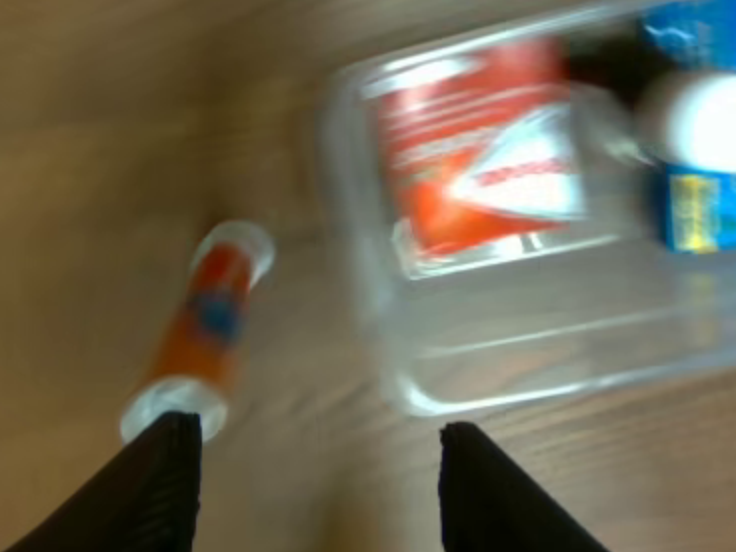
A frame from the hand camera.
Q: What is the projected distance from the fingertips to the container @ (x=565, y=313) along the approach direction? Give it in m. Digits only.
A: 0.207
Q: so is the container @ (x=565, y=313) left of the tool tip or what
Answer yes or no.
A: No.
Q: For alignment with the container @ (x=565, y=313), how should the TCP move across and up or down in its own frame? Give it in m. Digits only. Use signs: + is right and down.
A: [0.127, 0.119]
